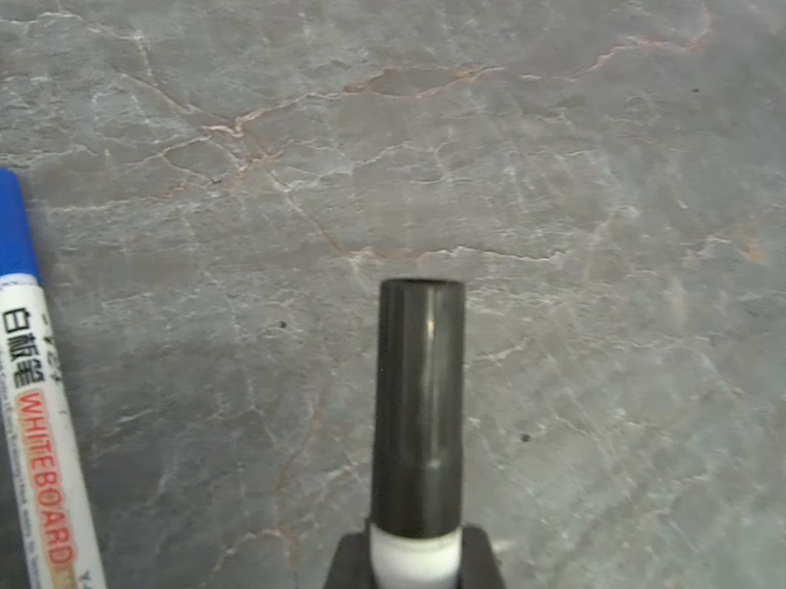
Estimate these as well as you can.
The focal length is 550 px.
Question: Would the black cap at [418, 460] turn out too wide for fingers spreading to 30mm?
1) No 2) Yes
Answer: 1

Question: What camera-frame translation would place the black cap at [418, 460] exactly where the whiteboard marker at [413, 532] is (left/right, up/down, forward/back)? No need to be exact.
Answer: 1mm left / 9mm down / 1mm back.

